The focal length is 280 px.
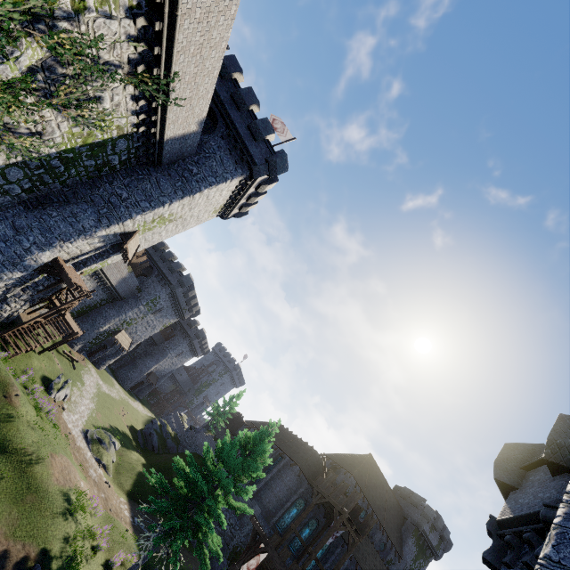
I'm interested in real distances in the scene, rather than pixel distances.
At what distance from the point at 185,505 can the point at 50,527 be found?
5.87 metres

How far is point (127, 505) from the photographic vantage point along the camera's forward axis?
22297 mm

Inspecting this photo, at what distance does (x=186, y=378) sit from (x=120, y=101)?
69.8m

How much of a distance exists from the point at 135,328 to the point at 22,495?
3205cm

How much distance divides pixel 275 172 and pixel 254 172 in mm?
1843

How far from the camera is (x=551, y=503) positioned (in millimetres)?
7871

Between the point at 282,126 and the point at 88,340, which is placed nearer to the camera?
the point at 282,126

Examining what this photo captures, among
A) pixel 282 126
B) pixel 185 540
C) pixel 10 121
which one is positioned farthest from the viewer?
pixel 282 126

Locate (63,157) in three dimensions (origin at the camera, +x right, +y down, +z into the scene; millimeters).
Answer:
(-11017, -6362, 14188)

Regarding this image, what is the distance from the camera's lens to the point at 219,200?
24.9 meters

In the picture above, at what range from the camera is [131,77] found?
11.8m

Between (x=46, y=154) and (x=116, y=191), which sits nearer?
(x=46, y=154)

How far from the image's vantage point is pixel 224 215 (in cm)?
3014

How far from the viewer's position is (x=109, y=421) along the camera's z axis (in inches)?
1283

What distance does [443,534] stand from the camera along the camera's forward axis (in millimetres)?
43875

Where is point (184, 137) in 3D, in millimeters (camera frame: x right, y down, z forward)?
(-6108, -8986, 17375)

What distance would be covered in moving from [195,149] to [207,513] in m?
22.2

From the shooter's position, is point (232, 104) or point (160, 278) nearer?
point (232, 104)

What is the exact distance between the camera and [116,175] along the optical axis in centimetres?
1788

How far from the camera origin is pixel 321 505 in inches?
1321

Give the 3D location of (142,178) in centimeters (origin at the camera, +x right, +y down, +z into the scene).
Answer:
(-924, -693, 1855)

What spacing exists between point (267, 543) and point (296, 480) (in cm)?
2000

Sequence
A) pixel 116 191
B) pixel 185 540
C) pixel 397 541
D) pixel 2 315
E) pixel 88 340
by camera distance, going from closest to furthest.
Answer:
pixel 185 540 → pixel 116 191 → pixel 2 315 → pixel 88 340 → pixel 397 541
